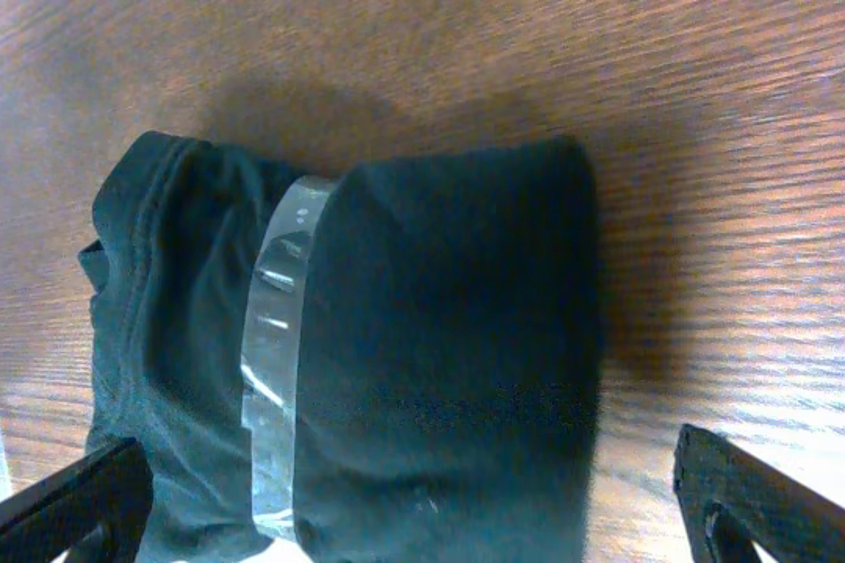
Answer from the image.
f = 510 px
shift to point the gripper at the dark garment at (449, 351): 12 mm right; 13 mm up
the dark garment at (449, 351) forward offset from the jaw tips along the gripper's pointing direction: 19 mm
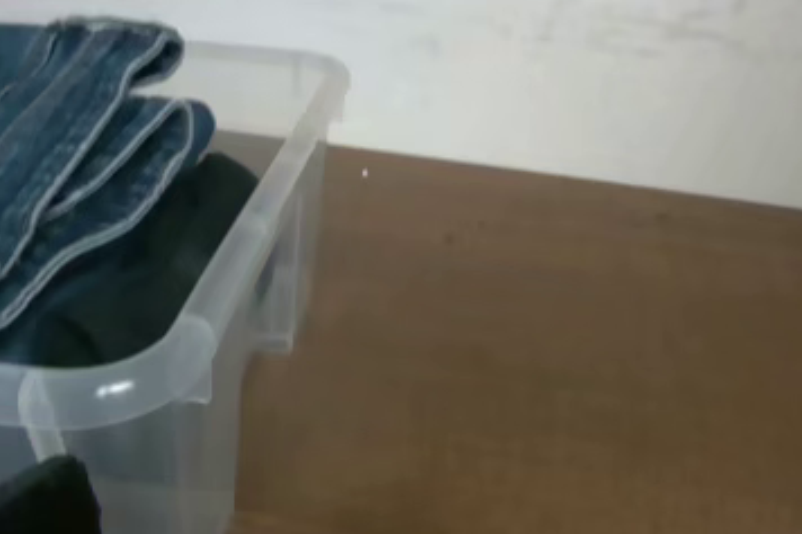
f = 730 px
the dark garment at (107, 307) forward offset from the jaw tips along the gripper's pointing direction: 144 mm
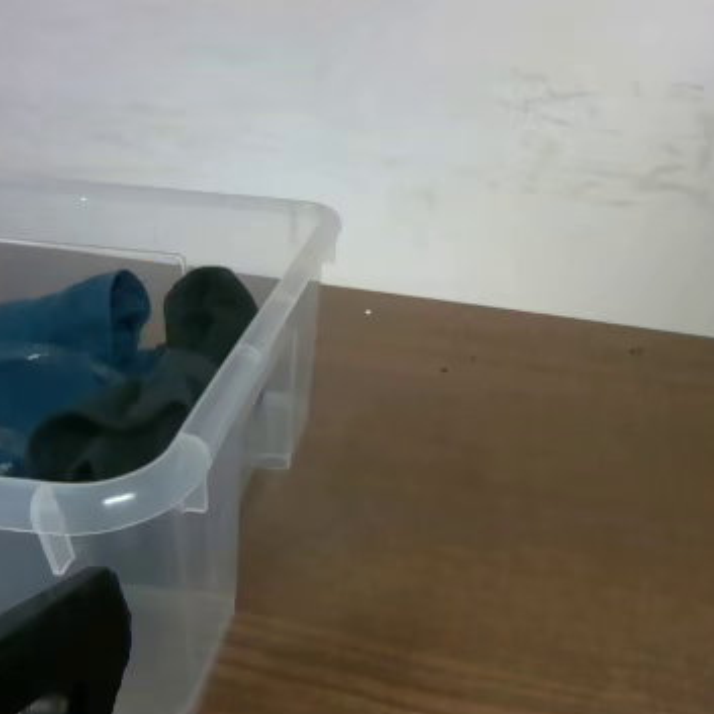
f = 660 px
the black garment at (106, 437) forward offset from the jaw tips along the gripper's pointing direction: 137 mm
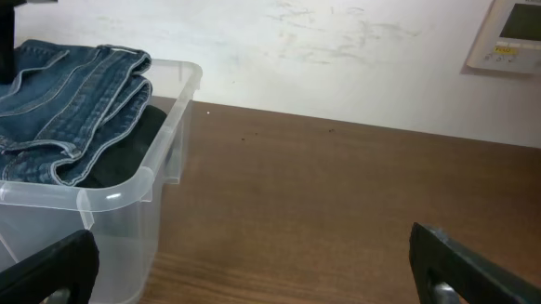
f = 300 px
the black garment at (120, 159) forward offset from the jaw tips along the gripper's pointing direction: 162 mm
